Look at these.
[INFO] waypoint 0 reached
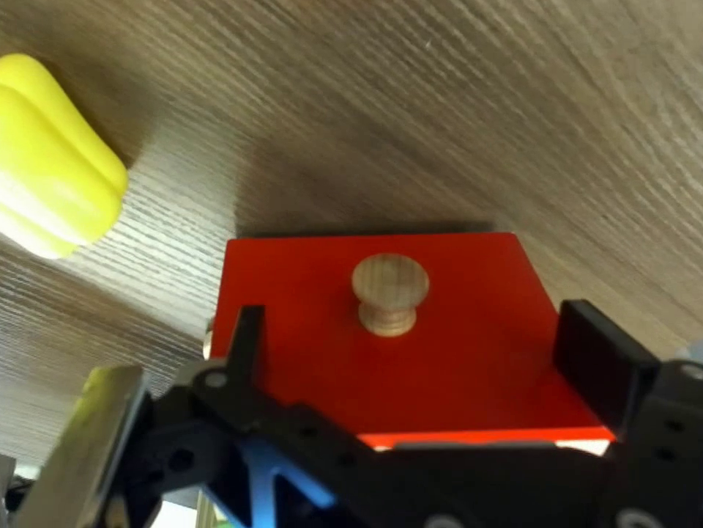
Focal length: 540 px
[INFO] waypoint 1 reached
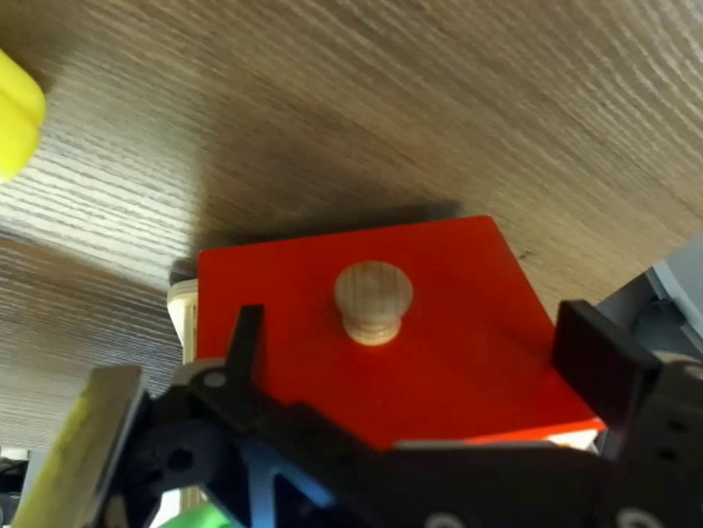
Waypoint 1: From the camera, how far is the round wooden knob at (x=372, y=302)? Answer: 0.166 metres
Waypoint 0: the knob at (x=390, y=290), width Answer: 0.022 metres
